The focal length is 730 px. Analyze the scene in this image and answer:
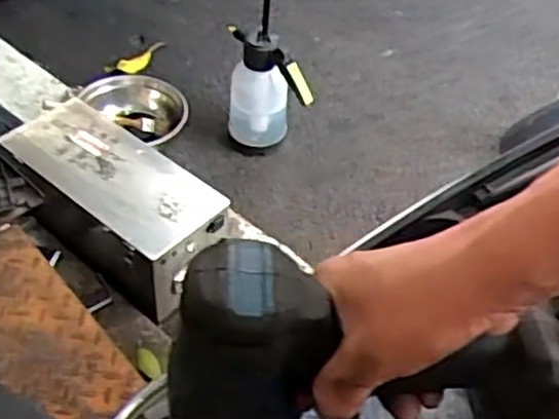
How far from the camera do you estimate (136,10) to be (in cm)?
182.3

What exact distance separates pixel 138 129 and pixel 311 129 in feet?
1.25

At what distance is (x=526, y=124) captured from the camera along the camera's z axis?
569 mm

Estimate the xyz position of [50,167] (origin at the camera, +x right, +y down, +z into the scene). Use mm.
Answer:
(-395, -72, 1266)

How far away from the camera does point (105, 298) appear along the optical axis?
1.26 meters

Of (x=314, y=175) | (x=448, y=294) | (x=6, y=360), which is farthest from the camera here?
(x=314, y=175)

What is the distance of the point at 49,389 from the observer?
1072mm

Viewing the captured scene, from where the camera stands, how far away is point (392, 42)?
74.37 inches

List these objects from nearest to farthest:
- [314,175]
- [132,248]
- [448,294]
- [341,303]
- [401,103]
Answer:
[448,294], [341,303], [132,248], [314,175], [401,103]

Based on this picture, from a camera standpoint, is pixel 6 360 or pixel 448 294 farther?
pixel 6 360

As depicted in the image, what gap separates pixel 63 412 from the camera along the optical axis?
1.06 m

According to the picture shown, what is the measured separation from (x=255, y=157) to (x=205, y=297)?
49.58 inches

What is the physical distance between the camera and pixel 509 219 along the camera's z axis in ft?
1.01

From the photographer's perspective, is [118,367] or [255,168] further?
[255,168]

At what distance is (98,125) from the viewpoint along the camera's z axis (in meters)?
1.36

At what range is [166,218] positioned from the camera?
4.012ft

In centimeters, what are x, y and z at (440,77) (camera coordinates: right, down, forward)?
(39.7, -32.6, 180.4)

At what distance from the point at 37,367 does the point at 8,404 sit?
0.08 metres

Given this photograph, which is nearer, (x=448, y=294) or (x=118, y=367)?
(x=448, y=294)

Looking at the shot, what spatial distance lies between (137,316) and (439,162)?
73.9 cm

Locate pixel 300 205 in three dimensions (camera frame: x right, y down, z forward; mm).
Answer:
(43, -7, 1495)

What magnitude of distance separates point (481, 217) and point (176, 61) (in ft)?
5.21

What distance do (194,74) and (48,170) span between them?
57.9 centimetres
